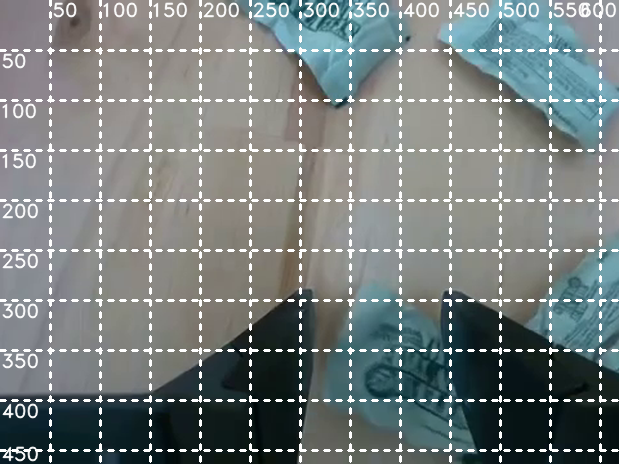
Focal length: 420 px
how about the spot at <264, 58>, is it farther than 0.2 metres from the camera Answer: Nope
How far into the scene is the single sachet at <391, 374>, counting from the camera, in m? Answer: 0.105 metres
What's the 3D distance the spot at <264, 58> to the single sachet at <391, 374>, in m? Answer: 0.093 metres
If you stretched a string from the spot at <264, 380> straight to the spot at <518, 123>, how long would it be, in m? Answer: 0.107 metres
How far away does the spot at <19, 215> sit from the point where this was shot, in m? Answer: 0.109 metres
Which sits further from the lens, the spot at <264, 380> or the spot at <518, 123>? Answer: The spot at <518, 123>
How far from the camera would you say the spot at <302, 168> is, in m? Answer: 0.116 metres
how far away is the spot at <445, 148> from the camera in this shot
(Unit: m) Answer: 0.119 metres
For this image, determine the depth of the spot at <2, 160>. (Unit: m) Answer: 0.111 metres
